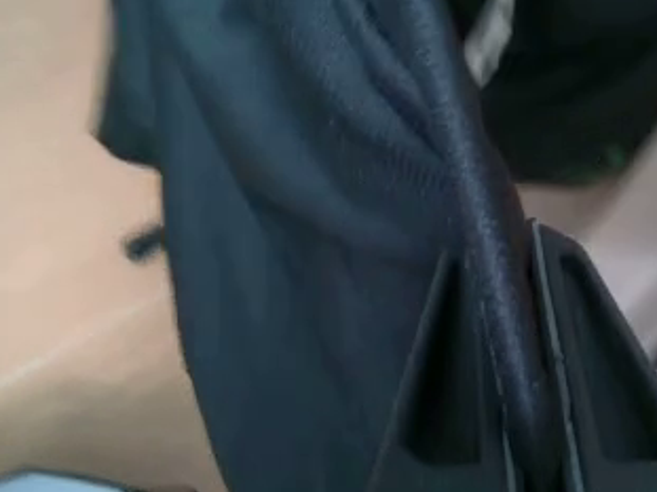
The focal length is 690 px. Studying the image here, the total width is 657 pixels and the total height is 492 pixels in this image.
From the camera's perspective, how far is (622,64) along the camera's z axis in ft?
1.774

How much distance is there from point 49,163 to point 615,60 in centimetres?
108.5

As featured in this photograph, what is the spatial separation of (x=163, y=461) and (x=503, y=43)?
86.6 centimetres

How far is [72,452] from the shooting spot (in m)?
1.110

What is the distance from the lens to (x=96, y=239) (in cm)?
127.8

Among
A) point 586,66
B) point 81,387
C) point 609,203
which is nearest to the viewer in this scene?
point 586,66

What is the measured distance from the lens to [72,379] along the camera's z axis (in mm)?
1160

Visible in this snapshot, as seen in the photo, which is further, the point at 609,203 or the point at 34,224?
the point at 34,224

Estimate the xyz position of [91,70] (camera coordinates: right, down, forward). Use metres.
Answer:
(-0.447, -0.339, 1.450)

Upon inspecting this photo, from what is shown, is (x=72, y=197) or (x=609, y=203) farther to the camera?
(x=72, y=197)

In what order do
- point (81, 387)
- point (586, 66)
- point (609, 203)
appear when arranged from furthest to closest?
point (81, 387) > point (609, 203) > point (586, 66)

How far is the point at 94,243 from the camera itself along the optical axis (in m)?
1.275

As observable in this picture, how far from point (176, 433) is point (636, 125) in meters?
0.844

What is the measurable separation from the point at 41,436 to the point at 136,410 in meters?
0.136

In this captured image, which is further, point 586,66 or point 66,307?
point 66,307

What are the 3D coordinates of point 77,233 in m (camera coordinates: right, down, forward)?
(-0.422, -0.020, 1.281)

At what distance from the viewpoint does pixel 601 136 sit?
0.634 metres

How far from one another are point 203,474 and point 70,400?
23.7cm

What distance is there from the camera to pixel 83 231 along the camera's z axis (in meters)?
1.285

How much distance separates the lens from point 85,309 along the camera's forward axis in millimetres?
1217

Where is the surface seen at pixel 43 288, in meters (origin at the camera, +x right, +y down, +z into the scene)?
(-0.458, 0.072, 1.226)

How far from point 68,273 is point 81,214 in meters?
0.116

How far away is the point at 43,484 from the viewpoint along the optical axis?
2.888ft
